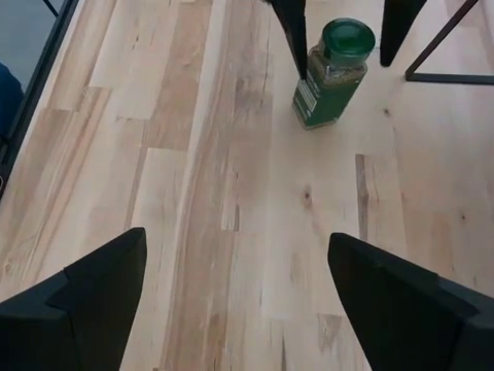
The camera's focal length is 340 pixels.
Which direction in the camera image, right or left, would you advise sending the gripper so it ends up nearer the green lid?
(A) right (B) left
A
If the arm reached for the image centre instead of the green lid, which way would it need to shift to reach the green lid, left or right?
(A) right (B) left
A
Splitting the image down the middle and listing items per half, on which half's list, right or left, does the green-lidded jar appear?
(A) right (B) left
A
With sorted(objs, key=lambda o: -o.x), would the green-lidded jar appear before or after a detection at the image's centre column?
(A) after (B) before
B
